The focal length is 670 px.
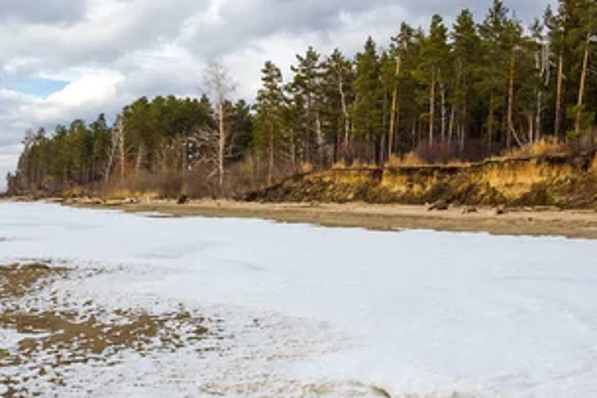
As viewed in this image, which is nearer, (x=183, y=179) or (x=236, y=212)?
(x=236, y=212)

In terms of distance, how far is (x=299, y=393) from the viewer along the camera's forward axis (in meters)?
6.07

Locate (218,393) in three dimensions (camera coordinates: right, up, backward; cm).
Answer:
(-74, -180, -598)

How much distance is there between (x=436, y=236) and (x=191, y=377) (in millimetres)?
17021

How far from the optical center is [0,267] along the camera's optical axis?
1413 cm

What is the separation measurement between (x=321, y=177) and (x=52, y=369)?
147 feet

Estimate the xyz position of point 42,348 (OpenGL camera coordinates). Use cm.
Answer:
(-298, -172, -737)

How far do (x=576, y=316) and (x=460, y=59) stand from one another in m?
45.8

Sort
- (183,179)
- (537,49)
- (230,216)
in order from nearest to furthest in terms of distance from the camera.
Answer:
1. (230,216)
2. (537,49)
3. (183,179)

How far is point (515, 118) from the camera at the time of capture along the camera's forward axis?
5653cm

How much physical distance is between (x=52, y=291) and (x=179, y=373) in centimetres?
563

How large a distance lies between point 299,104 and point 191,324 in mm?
61382

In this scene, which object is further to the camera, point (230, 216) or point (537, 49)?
point (537, 49)

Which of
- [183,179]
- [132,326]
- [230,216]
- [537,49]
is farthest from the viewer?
[183,179]

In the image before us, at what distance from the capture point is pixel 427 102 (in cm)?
5815

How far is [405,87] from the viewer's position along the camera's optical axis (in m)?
60.3

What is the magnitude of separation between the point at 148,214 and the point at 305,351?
110 feet

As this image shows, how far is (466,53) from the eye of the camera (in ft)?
172

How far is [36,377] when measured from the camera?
6.23 meters

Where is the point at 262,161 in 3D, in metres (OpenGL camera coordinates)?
(-4.02, 3.85, -71.89)

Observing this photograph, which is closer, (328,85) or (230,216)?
(230,216)

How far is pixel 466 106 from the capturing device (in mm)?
52921

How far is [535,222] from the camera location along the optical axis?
27.9m
